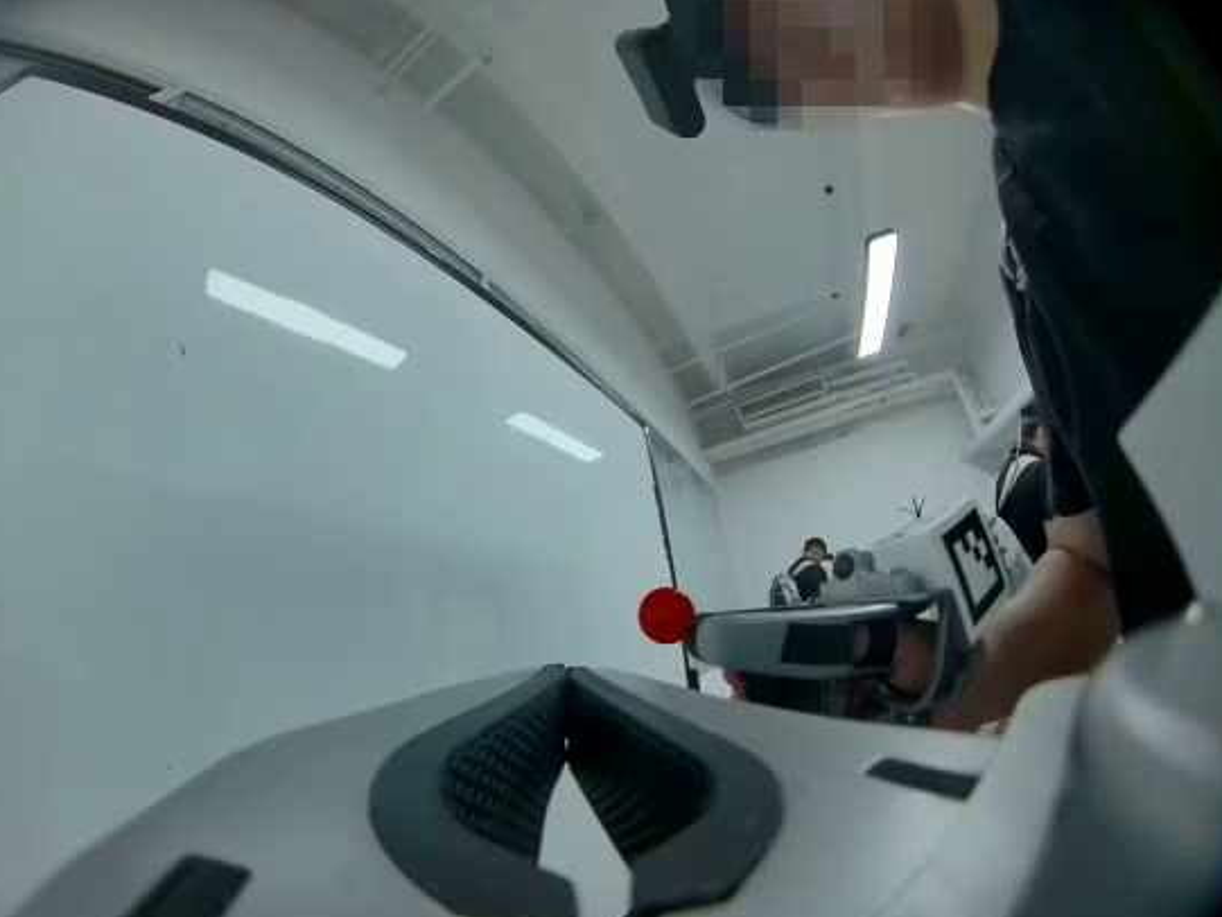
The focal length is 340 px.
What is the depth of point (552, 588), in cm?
40.3
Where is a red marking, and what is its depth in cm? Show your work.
Pixel: (667, 613)
Opposite edges: (653, 641), (677, 592)
Apparent size = √((677 − 653)² + (641 − 592)²) = 55 px
True size ≈ 2.9 cm
Distance from the camera = focal length × true size ÷ apparent size = 340 × 2.9 ÷ 55 = 17.9 cm
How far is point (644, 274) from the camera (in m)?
2.296
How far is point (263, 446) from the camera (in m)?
0.192
